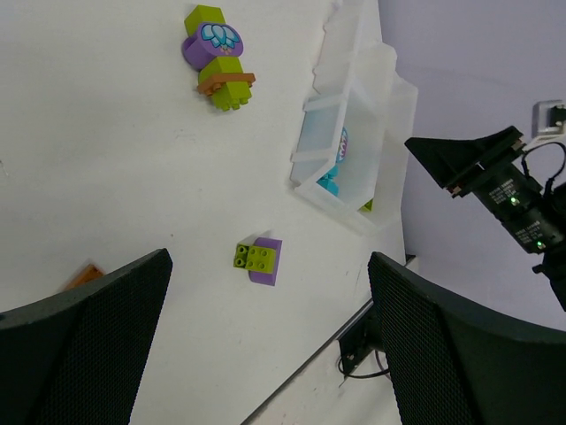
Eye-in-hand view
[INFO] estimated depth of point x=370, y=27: 70.2 cm.
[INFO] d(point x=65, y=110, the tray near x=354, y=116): 43.4 cm.
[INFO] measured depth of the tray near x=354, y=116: 59.1 cm.
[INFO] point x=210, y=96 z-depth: 41.5 cm.
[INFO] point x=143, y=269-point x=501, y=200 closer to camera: Point x=143, y=269.
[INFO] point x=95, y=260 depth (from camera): 32.2 cm.
